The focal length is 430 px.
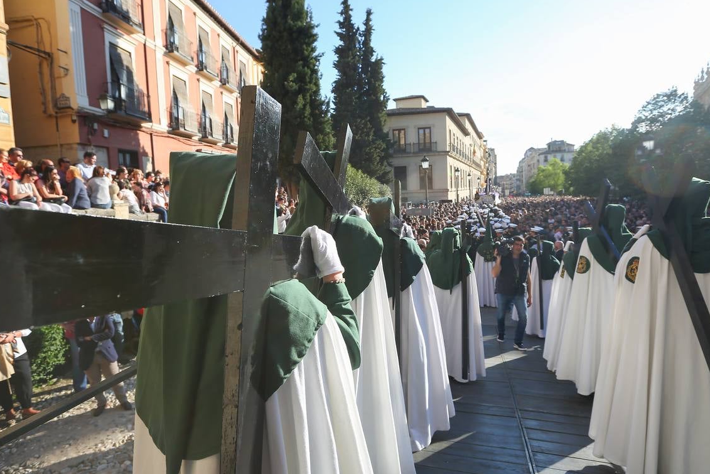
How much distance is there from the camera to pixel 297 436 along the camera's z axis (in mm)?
1494

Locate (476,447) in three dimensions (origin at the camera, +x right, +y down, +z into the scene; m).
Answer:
(1.00, 1.73, 3.59)

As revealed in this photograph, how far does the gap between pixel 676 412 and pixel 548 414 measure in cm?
133

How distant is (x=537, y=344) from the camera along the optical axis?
698cm

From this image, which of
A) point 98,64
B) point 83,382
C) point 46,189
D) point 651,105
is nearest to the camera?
point 83,382

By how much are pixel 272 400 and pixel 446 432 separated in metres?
2.98

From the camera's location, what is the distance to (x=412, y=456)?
10.6 feet

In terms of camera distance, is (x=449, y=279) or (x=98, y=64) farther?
(x=98, y=64)

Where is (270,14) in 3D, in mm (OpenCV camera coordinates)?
(-3863, -10170, 19316)

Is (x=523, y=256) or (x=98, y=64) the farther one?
(x=98, y=64)

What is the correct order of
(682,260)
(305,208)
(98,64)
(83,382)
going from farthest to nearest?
(98,64) > (83,382) > (682,260) > (305,208)

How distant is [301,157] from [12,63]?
16.9 m

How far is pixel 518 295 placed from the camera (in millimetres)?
6921

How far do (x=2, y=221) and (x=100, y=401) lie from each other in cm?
572

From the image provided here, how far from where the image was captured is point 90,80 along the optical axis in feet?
46.5

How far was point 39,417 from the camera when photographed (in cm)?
153

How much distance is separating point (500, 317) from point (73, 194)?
339 inches

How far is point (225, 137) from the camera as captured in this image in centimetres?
2326

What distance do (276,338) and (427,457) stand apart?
104 inches

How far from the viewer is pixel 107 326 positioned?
18.0ft

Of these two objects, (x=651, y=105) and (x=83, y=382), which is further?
(x=651, y=105)

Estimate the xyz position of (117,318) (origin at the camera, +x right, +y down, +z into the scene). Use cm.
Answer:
(-338, 116, 616)

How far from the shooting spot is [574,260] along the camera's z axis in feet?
19.1
